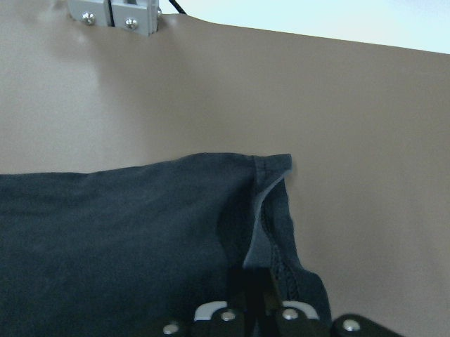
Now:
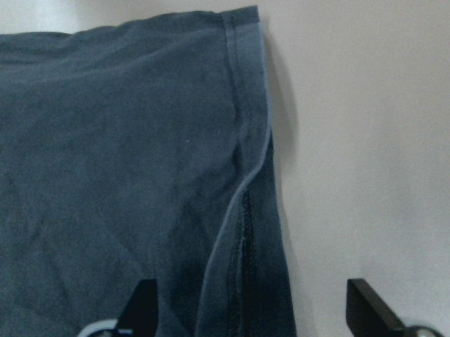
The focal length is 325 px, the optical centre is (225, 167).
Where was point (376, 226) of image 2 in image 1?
out of view
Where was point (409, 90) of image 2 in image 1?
out of view
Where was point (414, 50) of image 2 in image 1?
out of view
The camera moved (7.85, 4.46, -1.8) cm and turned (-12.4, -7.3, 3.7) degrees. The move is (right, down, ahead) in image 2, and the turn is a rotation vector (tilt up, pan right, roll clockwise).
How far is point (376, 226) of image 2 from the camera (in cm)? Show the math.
Match in image 1: out of view, so can't triangulate
Estimated depth ≈ 17.6 cm
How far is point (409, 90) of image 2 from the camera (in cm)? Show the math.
Match in image 1: out of view, so can't triangulate
Estimated depth ≈ 21.4 cm
